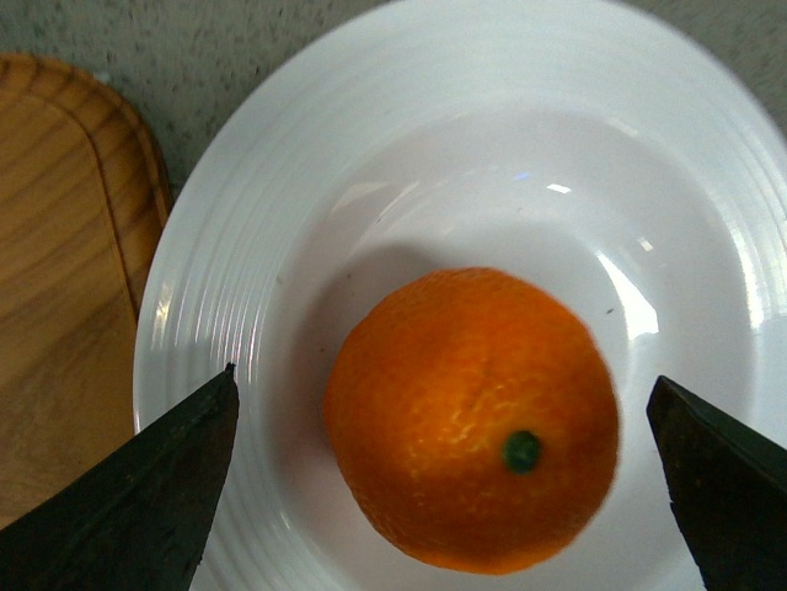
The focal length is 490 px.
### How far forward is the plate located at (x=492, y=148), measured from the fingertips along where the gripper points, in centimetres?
Around 7.3 centimetres to go.

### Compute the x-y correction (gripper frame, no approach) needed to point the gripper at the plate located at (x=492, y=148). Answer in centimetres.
The gripper should go 2.0 centimetres right and 3.3 centimetres up.

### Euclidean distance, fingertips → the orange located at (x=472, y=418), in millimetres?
My estimate: 12 millimetres.

